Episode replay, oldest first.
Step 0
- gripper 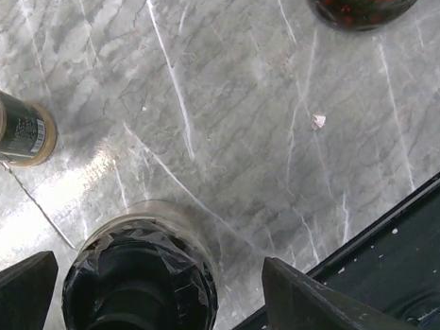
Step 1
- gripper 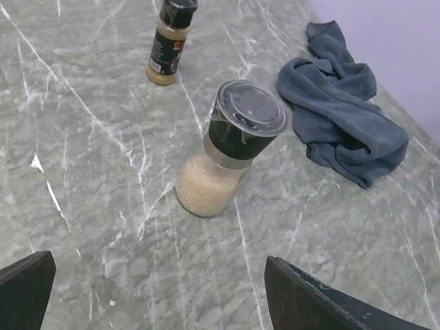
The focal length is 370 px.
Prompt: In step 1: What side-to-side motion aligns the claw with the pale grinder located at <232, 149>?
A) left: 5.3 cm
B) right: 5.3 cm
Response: B

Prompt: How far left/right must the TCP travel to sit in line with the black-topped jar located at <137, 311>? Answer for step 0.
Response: Left: 0.4 cm

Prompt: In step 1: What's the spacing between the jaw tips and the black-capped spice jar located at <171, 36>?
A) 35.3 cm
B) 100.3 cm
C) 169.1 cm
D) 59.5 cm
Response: A

